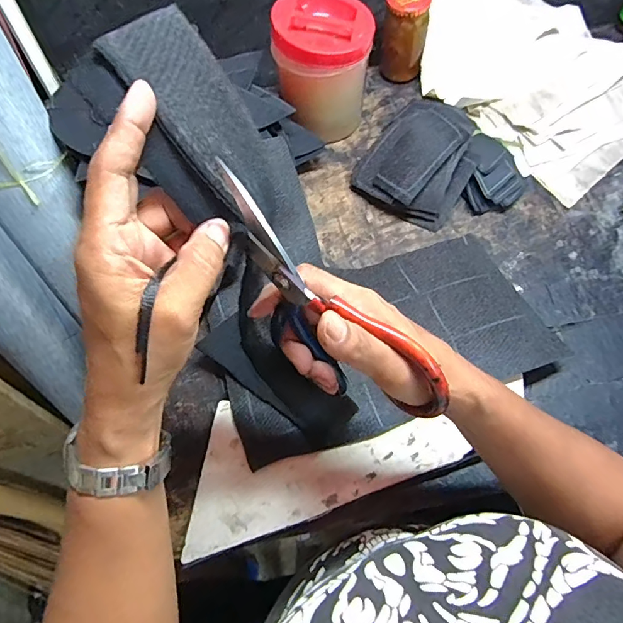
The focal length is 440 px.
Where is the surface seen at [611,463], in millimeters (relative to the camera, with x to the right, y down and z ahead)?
(209, 106, 308)

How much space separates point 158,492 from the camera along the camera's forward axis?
261 mm

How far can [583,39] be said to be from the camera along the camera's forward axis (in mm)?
642

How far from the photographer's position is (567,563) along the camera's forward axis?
0.796 ft

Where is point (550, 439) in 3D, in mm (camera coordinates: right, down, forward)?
(162, 87, 299)

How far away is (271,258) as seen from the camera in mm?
247

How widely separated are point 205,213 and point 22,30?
1.590 ft

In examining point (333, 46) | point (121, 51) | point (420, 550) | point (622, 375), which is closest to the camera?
point (121, 51)

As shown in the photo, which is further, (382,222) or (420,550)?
(382,222)

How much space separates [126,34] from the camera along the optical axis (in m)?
0.211

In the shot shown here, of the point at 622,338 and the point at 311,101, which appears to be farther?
the point at 311,101

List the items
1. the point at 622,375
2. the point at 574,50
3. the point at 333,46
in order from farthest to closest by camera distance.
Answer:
the point at 574,50 → the point at 333,46 → the point at 622,375

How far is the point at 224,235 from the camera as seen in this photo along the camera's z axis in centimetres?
23.4

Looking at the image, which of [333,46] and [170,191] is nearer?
[170,191]

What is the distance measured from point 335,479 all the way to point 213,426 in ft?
0.424

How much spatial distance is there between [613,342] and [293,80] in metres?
0.482

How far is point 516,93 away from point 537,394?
1.367ft

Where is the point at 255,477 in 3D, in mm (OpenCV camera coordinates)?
(-52, 154, 411)

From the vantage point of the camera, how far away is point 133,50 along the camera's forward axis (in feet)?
0.696

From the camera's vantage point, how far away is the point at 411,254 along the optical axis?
0.525 meters

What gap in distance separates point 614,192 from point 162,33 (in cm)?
57.6

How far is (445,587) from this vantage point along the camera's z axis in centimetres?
25.7
